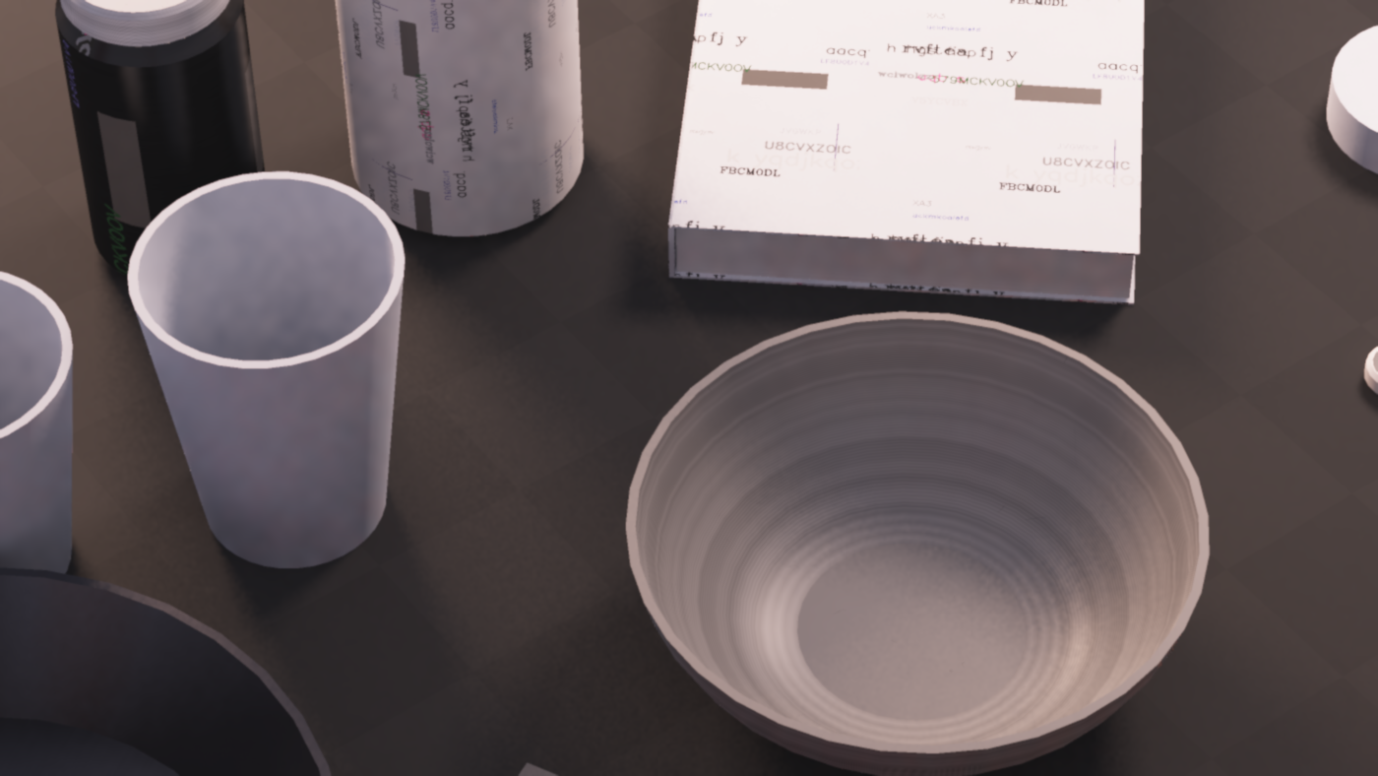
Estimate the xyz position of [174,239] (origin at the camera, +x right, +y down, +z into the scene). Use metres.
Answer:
(-0.163, -0.047, 1.222)

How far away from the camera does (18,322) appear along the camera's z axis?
4.024 ft

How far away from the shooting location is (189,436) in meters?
1.219

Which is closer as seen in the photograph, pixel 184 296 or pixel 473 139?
pixel 184 296

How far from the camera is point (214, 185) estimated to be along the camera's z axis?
122.5 cm

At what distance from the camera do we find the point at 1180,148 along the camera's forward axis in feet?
4.561

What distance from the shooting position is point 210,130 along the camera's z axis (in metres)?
1.294

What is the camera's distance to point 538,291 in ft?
4.410

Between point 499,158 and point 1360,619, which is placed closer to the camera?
point 1360,619

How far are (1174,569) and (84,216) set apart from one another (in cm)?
41.9

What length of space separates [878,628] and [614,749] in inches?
3.74

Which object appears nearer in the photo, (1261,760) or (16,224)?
(1261,760)

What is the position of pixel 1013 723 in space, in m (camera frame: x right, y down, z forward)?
(0.101, 0.104, 1.205)

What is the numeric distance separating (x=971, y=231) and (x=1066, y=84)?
3.27 inches

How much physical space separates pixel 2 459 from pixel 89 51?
0.159 metres

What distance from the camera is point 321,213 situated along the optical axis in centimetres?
123.3

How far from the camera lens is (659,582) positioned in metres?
1.205
